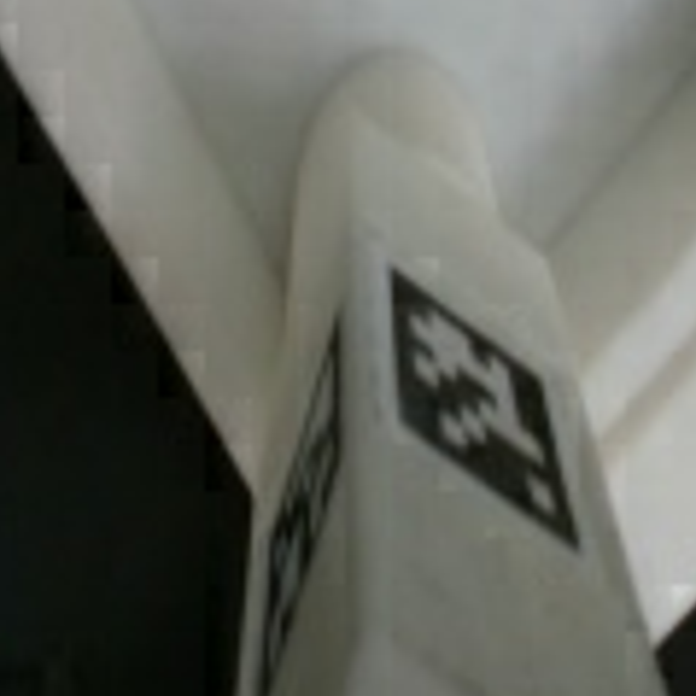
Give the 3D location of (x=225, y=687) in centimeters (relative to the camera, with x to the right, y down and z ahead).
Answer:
(-2.3, 3.6, 17.8)

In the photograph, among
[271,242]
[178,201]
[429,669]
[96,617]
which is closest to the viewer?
[429,669]

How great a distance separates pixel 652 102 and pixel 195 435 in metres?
0.084

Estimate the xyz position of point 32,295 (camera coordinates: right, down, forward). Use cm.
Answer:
(-5.2, -0.5, 15.7)

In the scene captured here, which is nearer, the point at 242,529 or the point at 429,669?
the point at 429,669

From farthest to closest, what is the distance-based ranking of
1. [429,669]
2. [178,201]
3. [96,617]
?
[96,617] > [178,201] > [429,669]

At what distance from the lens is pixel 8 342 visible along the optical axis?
16.0 cm

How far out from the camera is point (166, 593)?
0.173m

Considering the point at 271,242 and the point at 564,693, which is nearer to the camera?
the point at 564,693

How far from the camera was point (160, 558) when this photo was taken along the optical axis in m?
0.171

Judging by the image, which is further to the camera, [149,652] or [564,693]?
[149,652]

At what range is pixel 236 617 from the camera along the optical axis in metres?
0.174

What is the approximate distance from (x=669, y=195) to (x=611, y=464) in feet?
0.082

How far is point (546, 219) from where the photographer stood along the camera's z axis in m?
0.152

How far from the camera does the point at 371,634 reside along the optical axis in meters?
0.069

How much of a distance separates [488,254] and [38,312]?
0.089 metres

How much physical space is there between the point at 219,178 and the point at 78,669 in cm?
6.4

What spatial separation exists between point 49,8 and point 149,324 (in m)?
0.046

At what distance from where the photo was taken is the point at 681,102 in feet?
0.478

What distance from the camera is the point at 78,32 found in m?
0.122

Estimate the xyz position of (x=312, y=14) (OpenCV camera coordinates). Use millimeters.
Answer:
(-6, -29, 143)

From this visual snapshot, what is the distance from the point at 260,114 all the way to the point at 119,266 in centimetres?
2.9

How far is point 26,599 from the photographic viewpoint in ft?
0.568
